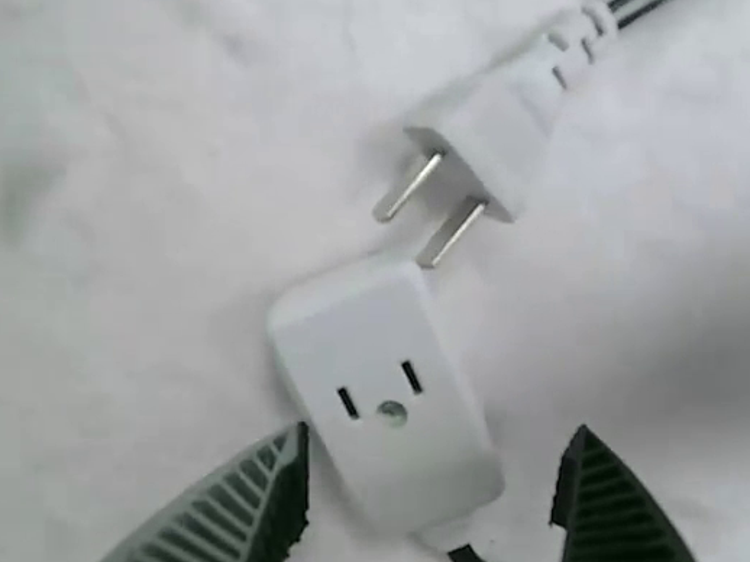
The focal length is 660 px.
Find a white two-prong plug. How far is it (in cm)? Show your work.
Position in the image: (481, 135)
Edge pixels: (469, 77), (535, 181)
Apparent span = √((535 - 469)² + (181 - 77)²) = 123 px
Real span ≈ 2.0 cm
Depth = focal length · real span / apparent span = 660 · 2.0 / 123 = 10.7 cm
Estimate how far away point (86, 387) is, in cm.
13.0
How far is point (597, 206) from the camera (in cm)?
11.5
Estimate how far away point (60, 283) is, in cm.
12.3
